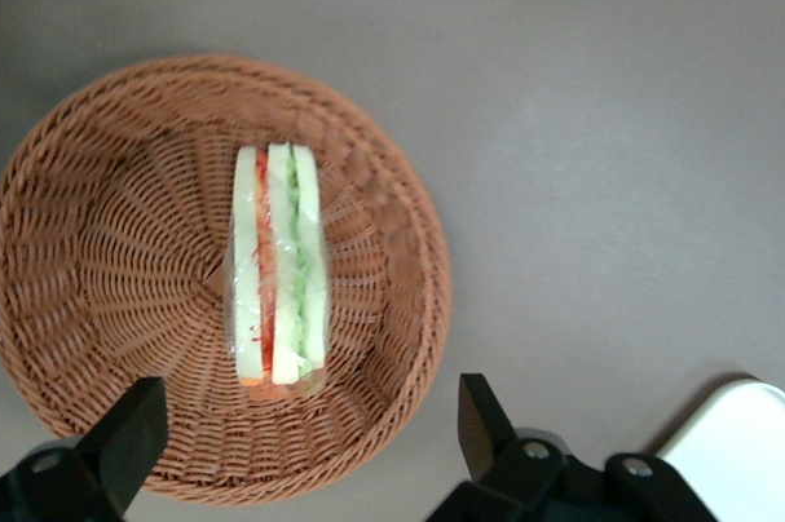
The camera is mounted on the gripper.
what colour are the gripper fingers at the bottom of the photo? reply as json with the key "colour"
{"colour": "black"}
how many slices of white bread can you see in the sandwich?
there are three slices of white bread.
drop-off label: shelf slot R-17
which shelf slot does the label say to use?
the label says shelf slot R-17.
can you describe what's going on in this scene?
a round woven basket sits on a plain grey surface with a wrapped sandwich inside it. two dark gripper fingers reach in from the bottom edge, and part of a white rounded object shows in the lower right corner.
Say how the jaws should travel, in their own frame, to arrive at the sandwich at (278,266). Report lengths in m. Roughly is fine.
That's 0.04 metres left, 0.01 metres up and 0.11 metres forward.
